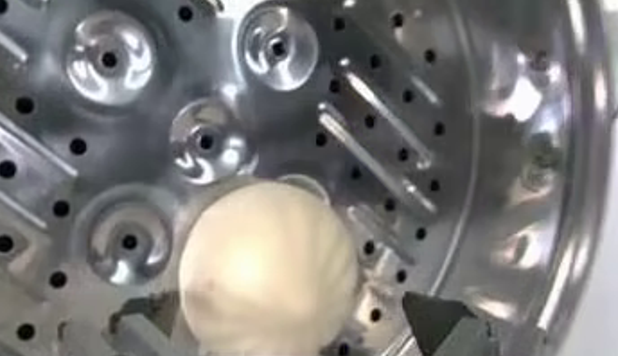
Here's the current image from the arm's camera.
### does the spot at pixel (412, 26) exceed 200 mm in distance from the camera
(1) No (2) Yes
2

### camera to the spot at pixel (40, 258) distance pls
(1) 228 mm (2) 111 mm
1

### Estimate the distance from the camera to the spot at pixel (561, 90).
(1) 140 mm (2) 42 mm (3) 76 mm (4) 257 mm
4

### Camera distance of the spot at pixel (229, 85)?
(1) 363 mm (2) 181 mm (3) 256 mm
3

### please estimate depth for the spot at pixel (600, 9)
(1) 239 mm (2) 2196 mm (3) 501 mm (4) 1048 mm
1

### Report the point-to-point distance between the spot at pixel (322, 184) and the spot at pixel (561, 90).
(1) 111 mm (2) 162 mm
1

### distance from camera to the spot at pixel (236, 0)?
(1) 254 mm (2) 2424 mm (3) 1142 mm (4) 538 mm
1

